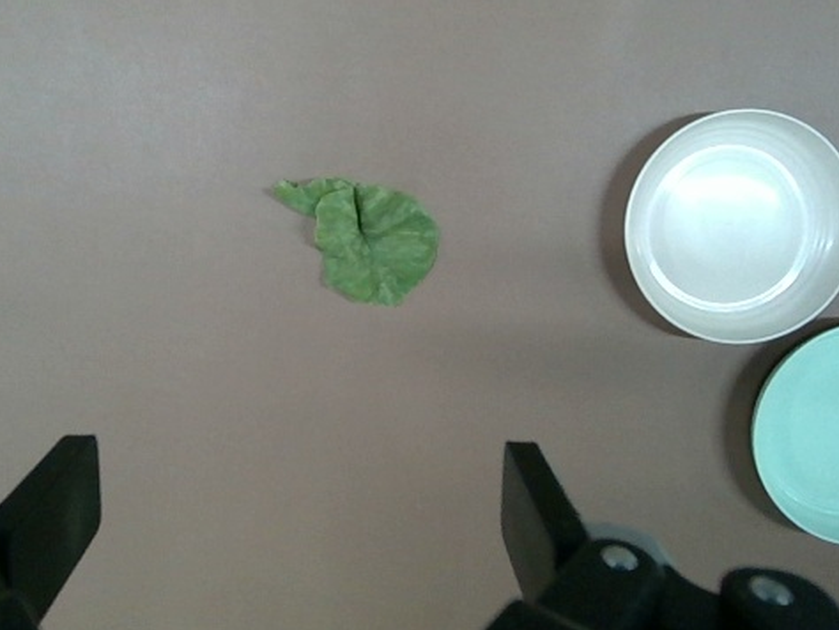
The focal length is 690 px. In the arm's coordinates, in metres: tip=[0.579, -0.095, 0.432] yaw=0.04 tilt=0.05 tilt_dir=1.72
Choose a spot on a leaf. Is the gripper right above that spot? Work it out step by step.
Leaf: at (363, 239)
Going straight down, the gripper lands at: (337, 271)
Error right in the picture: about 0.023 m
Error up in the picture: about 0.027 m
Picture right, in the arm's axes = (cos(yaw), sin(yaw)) = (cos(0.04), sin(0.04)) = (0.999, 0.040)
Picture up, in the arm's axes = (-sin(yaw), cos(yaw)) = (-0.040, 0.999)
Move = error right * picture right + error up * picture up = 0.023 * (0.999, 0.040) + 0.027 * (-0.040, 0.999) = (0.022, 0.028) m
Goal = tip + move = (0.579, -0.095) + (0.022, 0.028) = (0.601, -0.067) m
Distance to move = sqrt(0.022^2 + 0.028^2) = 0.036 m
Lined up (within 0.02 m)? 0.036 >= 0.02, so no
